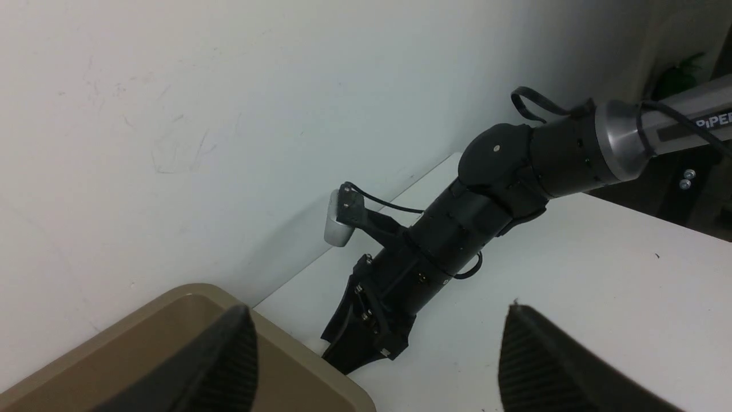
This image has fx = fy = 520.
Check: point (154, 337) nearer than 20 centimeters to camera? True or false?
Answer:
False.
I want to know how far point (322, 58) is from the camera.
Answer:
50.6 centimeters.
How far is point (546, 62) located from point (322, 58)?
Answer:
63.3 centimeters.
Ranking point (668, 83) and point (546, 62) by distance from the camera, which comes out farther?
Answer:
Point (668, 83).
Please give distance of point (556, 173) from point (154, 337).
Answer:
35.3 centimeters.
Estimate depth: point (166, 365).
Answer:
8.8 centimeters.
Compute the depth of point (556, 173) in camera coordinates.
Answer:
38.9 centimeters.
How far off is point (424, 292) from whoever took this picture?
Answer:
43.7 centimeters.
